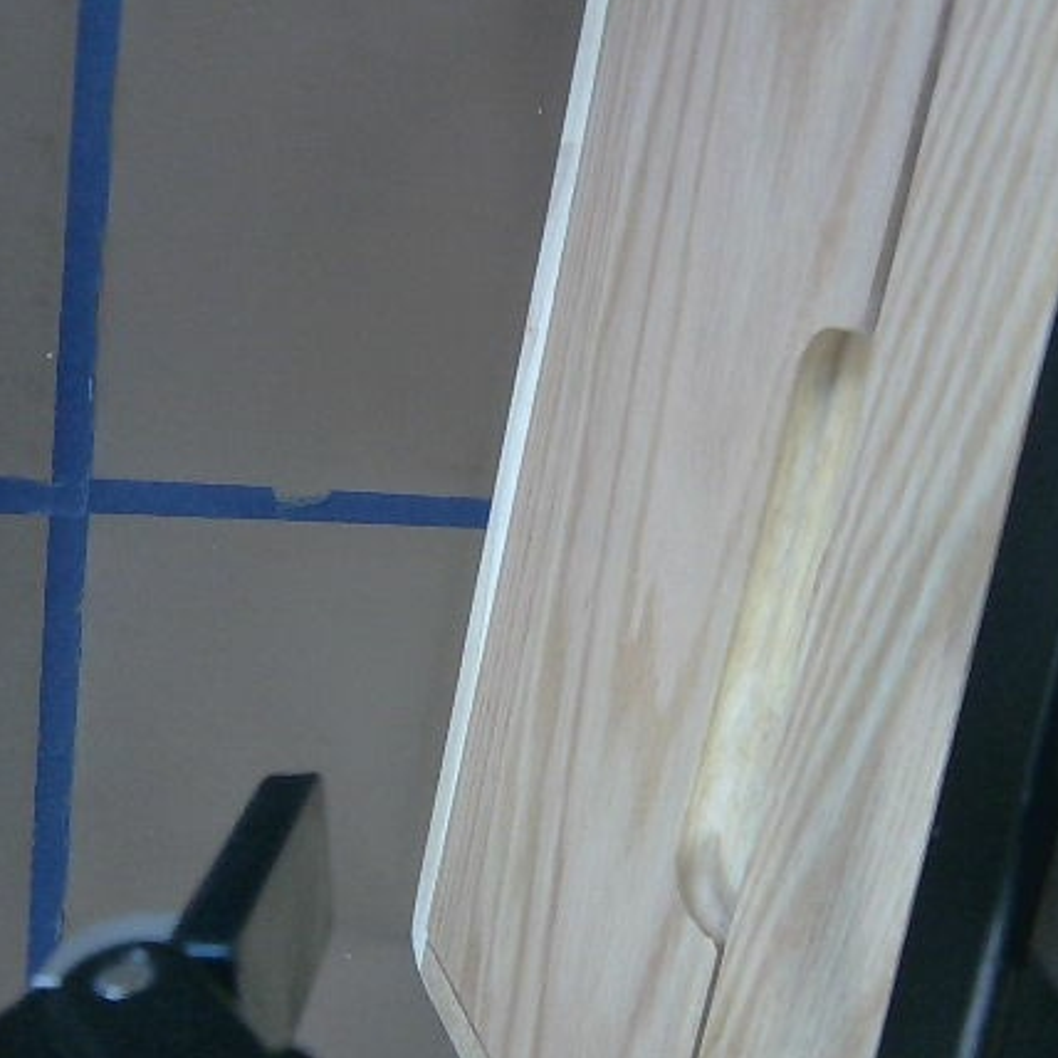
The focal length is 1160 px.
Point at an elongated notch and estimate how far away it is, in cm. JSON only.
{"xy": [767, 678], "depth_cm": 22.6}
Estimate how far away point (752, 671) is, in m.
0.229
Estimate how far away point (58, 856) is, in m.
0.335
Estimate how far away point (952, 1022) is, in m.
0.136
